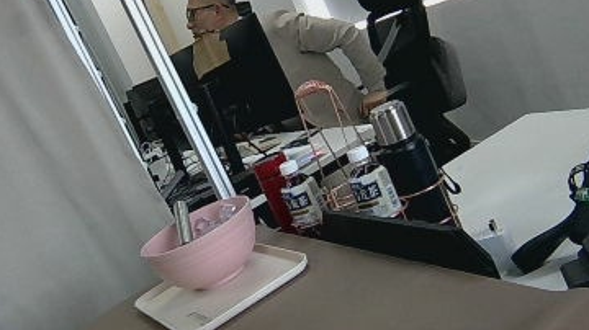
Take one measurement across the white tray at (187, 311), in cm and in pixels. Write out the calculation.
Physical span ≈ 25.6 cm
Opposite edges: (156, 321), (305, 258)
Span in the image = √((305 − 156)² + (321 − 258)²) = 162 px
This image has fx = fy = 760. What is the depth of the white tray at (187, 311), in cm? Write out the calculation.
Depth = focal length × physical span ÷ span in the image = 760 × 25.6 ÷ 162 = 120.1 cm
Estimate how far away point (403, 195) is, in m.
1.150
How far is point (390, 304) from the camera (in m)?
0.864
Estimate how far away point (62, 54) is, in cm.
193.4
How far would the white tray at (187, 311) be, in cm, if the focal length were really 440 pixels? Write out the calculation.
Depth = focal length × physical span ÷ span in the image = 440 × 25.6 ÷ 162 = 69.5 cm
